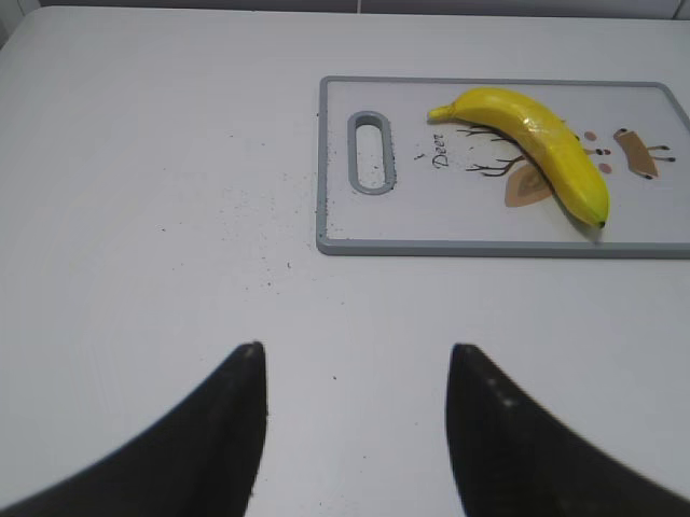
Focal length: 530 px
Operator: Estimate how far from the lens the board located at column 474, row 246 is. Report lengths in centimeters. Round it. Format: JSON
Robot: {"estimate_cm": 41}
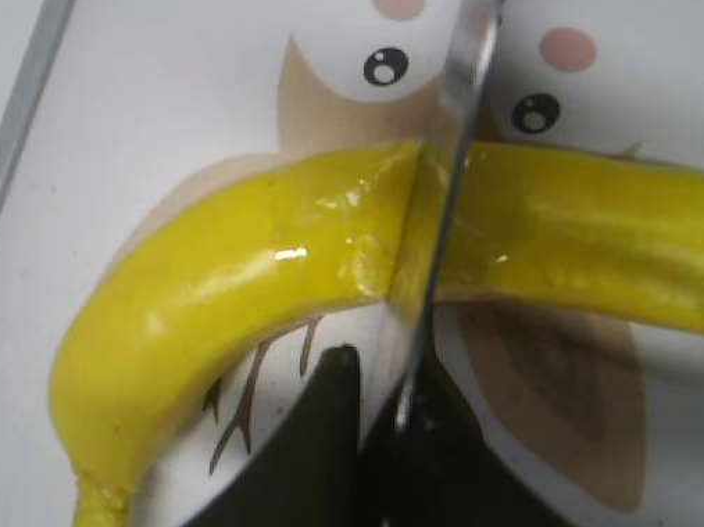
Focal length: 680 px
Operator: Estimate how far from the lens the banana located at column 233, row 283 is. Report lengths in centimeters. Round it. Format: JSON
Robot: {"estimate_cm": 12}
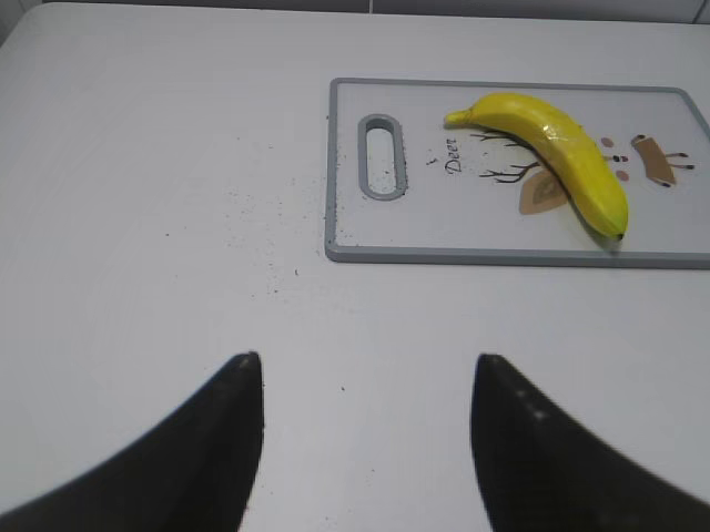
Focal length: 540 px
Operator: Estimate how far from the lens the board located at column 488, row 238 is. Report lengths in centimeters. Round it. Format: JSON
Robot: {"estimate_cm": 42}
